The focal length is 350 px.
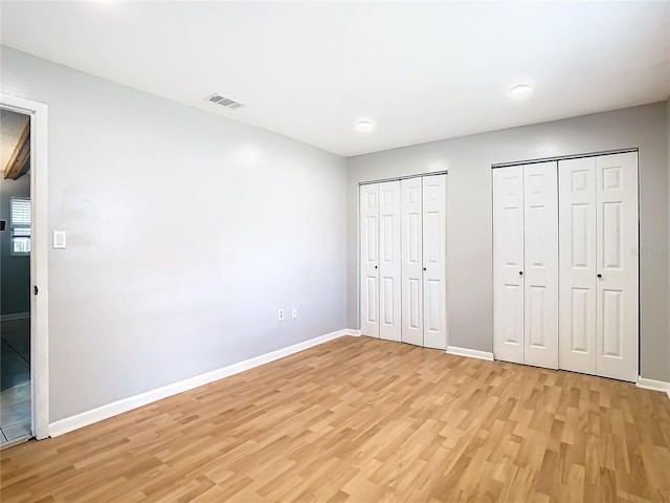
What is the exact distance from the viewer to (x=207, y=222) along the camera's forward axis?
3328 millimetres

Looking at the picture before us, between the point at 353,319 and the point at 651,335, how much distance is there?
322 cm

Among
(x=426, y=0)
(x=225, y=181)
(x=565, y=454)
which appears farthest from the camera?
(x=225, y=181)

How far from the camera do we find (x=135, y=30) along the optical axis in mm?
2061

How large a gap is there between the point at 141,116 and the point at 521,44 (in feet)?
9.32

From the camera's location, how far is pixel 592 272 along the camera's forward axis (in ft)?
11.2

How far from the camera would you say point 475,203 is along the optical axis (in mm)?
4027

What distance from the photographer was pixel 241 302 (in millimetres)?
3639

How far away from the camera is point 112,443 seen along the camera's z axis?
2.30 metres

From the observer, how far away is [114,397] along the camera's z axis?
8.82 feet

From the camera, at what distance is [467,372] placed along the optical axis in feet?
11.7

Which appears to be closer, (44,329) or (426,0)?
(426,0)

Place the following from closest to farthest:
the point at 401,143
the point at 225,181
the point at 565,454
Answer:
the point at 565,454 < the point at 225,181 < the point at 401,143

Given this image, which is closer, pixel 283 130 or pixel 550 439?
pixel 550 439

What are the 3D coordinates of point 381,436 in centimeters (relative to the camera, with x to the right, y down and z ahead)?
(32, 125, 237)

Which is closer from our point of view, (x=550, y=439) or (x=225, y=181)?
(x=550, y=439)

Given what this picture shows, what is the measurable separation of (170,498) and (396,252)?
3560mm

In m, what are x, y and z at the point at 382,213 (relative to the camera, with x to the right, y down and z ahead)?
(0.65, -0.52, 4.80)

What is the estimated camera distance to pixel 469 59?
2.38 meters

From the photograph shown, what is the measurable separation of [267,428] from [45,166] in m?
2.35

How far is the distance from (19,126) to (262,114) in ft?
8.38

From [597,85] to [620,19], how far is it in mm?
934

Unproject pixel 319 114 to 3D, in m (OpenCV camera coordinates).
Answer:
(-0.15, -1.33, 3.41)
